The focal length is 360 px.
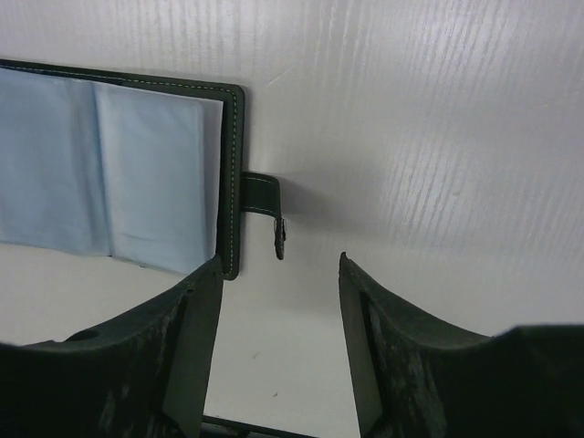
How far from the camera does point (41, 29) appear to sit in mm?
165

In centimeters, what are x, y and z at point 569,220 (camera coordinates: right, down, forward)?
(13.1, 0.0, 16.9)

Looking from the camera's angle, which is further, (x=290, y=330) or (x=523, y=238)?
(x=290, y=330)

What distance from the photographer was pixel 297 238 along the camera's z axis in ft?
0.628

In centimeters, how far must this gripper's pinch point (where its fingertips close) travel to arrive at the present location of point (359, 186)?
5.9

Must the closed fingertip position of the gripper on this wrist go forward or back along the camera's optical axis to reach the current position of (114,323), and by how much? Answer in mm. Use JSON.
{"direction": "back", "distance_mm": 64}

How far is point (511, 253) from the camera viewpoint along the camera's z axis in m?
0.179

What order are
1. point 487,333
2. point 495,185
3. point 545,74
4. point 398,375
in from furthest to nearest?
point 487,333 → point 495,185 → point 545,74 → point 398,375

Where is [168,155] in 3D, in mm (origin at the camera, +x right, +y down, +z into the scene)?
(-60, -31, 170)

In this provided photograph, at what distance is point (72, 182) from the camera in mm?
184

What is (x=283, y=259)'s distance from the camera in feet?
0.649

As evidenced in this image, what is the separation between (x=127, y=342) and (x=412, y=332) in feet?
0.189

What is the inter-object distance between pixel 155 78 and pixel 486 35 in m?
0.144

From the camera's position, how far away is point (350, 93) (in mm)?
159

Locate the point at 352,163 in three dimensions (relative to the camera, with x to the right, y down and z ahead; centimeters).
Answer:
(2.8, -2.7, 17.2)

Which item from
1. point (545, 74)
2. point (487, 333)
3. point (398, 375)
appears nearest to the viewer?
point (398, 375)

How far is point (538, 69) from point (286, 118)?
0.107 m

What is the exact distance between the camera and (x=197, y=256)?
18.9 cm

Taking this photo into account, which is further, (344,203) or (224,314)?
(224,314)

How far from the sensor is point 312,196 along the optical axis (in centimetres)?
18.1

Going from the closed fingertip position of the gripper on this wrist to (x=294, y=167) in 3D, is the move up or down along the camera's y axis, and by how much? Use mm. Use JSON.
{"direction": "up", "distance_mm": 46}

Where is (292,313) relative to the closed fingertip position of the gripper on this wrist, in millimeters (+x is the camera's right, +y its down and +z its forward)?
(5, 35, 63)

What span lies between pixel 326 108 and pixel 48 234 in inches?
6.63

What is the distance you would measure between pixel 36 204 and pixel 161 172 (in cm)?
8.0

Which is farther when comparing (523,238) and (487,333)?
(487,333)

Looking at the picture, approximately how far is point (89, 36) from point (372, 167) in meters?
0.145

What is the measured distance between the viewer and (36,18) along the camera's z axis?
0.536 feet
